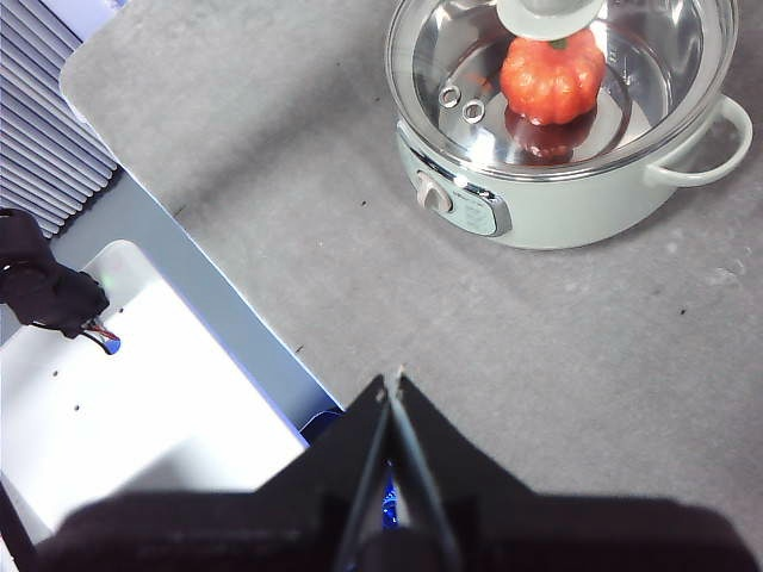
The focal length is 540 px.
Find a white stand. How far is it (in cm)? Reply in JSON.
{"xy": [156, 406], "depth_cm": 51.8}
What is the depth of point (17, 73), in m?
1.326
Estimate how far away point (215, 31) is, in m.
0.674
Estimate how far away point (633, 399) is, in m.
0.419
